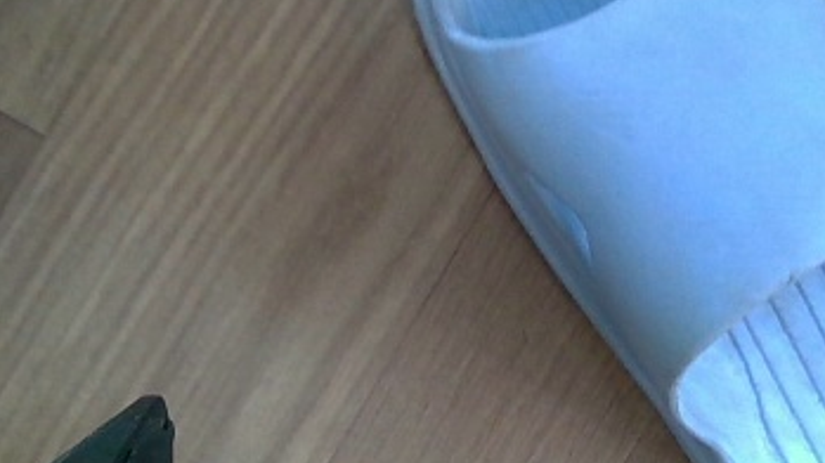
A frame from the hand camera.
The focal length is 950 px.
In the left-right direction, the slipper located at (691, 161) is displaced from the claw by 33 mm right.
